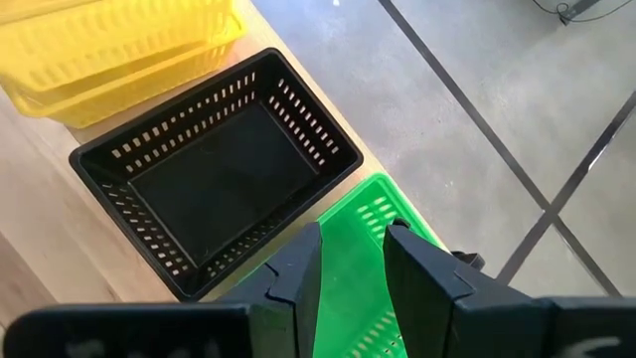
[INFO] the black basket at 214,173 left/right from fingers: 99 mm to the left.
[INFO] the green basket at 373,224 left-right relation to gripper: Right.
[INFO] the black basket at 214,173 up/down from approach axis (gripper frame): 31 mm down.
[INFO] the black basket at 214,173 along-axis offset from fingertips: 149 mm.
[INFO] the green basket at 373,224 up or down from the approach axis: Down.
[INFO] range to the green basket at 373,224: 274 mm.
